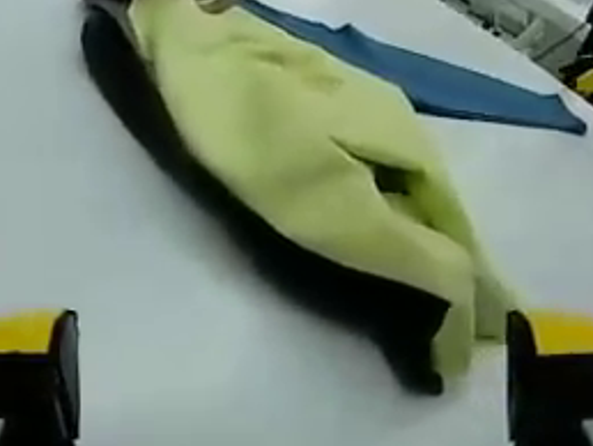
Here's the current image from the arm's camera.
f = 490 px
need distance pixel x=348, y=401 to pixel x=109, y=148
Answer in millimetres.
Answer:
168
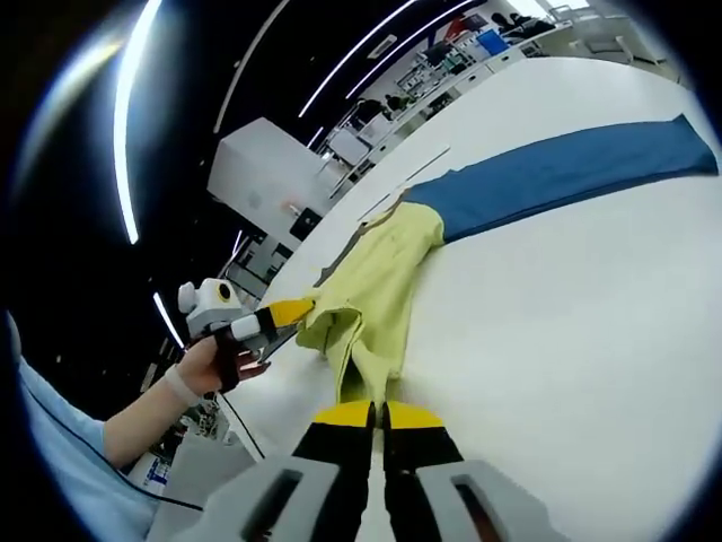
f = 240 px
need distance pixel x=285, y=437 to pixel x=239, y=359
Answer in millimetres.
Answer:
115
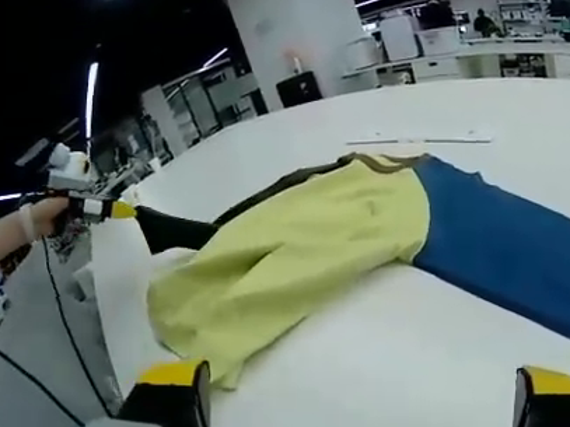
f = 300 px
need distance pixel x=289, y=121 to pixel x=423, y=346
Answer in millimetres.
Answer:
1062
